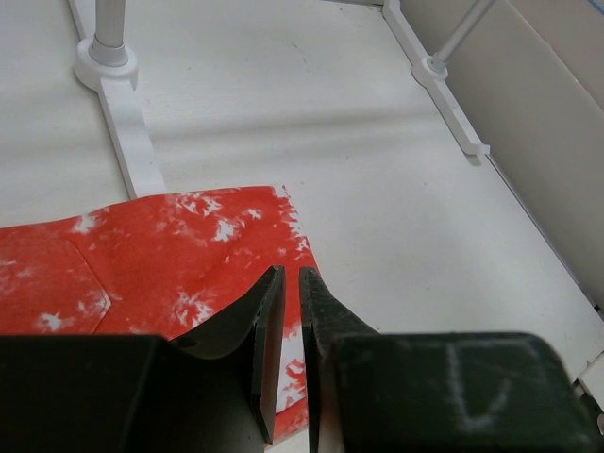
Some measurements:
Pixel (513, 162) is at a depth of 25.5 in.
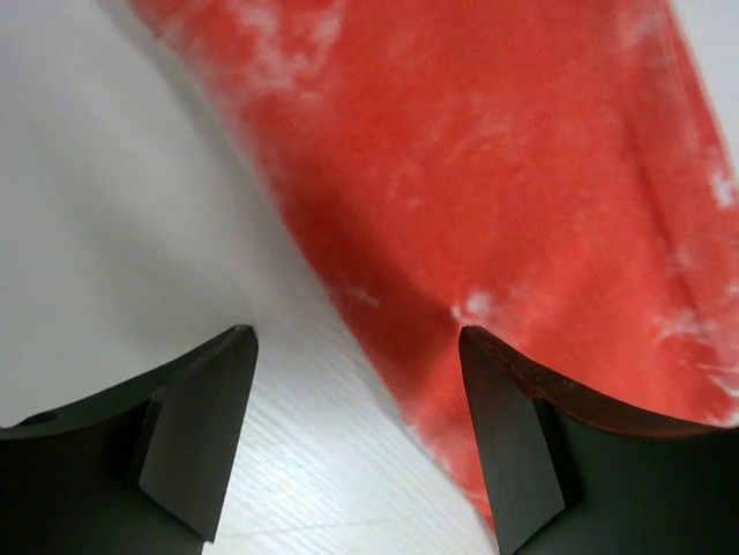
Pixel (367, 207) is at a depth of 5.6 in.
